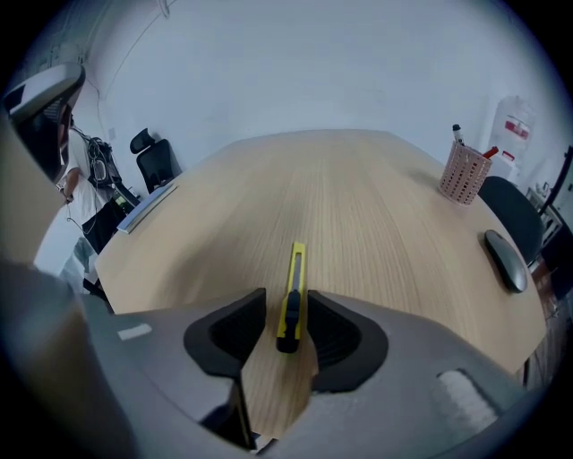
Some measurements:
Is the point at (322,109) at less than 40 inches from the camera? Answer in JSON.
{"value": true}
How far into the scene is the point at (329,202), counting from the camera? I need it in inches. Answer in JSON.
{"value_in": 7.1}
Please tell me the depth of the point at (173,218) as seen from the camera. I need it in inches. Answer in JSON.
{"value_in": 8.5}
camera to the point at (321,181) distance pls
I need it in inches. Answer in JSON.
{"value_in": 8.8}
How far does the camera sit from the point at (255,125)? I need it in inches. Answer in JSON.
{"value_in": 28.6}
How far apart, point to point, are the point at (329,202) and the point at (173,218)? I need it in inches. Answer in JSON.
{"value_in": 11.2}
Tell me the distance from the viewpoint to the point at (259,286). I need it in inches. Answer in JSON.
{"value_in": 4.4}
